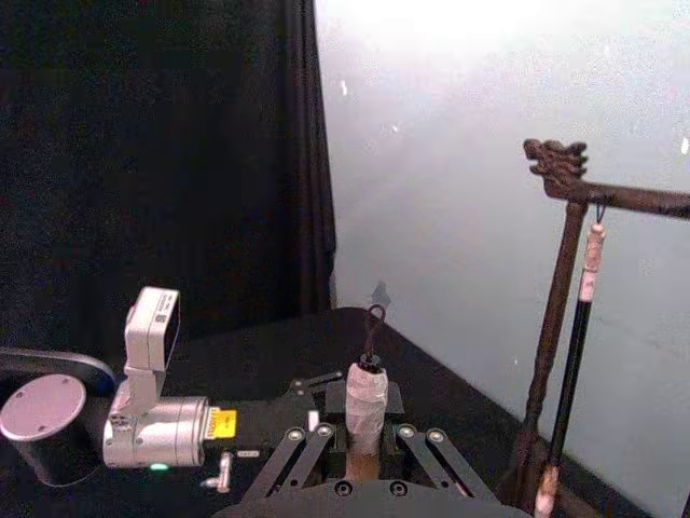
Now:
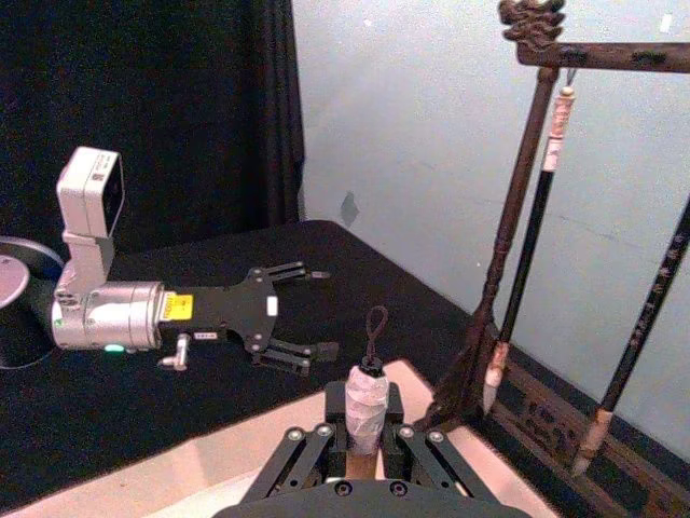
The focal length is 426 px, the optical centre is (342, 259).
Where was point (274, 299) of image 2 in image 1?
[315, 413]
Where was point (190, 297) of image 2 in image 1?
[233, 413]
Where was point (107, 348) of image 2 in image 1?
[152, 466]
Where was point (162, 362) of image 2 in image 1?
[205, 483]
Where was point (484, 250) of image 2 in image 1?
[522, 349]
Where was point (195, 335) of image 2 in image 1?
[238, 453]
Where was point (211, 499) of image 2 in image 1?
out of view
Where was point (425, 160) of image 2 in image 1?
[456, 256]
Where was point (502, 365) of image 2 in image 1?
[553, 490]
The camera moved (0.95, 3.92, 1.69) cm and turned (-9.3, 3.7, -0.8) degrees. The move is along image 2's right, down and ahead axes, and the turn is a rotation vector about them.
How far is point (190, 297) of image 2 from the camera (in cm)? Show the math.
In image 1: (233, 413)
Lens distortion: small
With the camera's turn undone = (233, 413) rotated by (9.3, -3.7, 0.8) degrees = (207, 339)
Disparity in y = 339 - 297 = 42 px
Pixels from centre = 339 - 259 = 80 px
Depth = (focal length * move down - pixels from centre * move ahead) / disparity = (426 * 3.92 - 80 * 1.69) / 42 = (1669.92 - 135.2) / 42 = 1534.72 / 42 = 36.5 cm
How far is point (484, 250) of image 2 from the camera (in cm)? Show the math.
In image 1: (522, 349)
Lens distortion: small
With the camera's turn undone = (522, 349) rotated by (9.3, -3.7, 0.8) degrees = (486, 279)
Disparity in y = 279 - 250 = 29 px
Pixels from centre = 279 - 259 = 20 px
Depth = (focal length * move down - pixels from centre * move ahead) / disparity = (426 * 3.92 - 20 * 1.69) / 29 = (1669.92 - 33.8) / 29 = 1636.12 / 29 = 56.4 cm
